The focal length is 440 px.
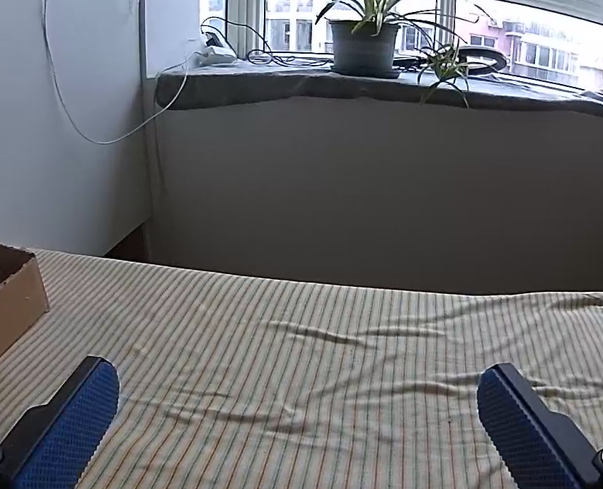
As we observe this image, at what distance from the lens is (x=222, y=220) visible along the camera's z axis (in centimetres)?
90.3

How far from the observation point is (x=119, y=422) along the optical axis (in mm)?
280

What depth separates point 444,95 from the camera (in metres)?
0.72

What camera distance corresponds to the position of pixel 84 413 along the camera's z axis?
0.09 m

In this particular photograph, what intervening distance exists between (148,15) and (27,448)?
0.90m

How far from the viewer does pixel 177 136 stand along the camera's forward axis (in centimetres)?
84.7

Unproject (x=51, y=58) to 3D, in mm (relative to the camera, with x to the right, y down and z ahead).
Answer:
(-378, -282, 537)

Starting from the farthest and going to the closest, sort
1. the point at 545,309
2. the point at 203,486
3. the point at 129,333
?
the point at 545,309 > the point at 129,333 > the point at 203,486

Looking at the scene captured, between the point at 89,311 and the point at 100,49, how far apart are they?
0.51m

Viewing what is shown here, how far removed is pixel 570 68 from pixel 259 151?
4.133 feet

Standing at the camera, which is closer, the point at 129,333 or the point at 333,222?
the point at 129,333

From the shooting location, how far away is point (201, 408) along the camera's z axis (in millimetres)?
303

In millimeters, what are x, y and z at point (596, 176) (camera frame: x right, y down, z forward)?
(593, -135, 724)

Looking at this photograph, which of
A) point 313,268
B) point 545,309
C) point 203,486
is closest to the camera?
point 203,486

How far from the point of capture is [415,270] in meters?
0.87

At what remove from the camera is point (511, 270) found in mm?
835

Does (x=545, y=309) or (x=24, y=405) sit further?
(x=545, y=309)

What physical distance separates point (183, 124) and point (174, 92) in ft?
0.23

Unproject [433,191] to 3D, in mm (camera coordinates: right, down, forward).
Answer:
(250, -99, 796)

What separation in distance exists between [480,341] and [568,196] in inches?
22.00

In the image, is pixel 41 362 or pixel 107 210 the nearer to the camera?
pixel 41 362

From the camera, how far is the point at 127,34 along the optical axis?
2.372 ft

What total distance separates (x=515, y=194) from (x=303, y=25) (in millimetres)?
1020
